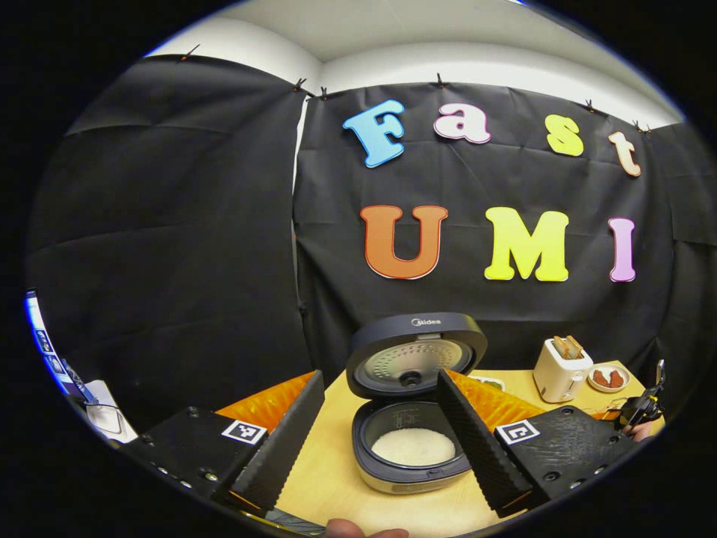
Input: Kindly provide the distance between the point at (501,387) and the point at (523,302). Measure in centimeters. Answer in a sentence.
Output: The vector from the point at (501,387) to the point at (523,302) has a length of 36.3 cm.
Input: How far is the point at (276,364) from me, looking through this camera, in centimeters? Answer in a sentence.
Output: The point at (276,364) appears at a camera distance of 87.8 cm.
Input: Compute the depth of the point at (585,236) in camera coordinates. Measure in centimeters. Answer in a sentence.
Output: The camera depth at the point at (585,236) is 57.6 cm.
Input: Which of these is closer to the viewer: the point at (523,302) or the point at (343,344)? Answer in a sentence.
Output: Looking at the point at (523,302) and the point at (343,344), what sits nearer the lens is the point at (523,302).
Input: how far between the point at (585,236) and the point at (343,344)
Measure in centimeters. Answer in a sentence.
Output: The straight-line distance between the point at (585,236) and the point at (343,344) is 111.1 cm.
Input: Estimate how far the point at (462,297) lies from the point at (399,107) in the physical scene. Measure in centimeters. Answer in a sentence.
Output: The 3D distance between the point at (399,107) and the point at (462,297) comes to 92.3 cm.
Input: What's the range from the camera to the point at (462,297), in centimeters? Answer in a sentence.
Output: Seen from the camera, the point at (462,297) lies at a depth of 79.5 cm.
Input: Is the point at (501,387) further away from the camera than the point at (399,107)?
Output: nope
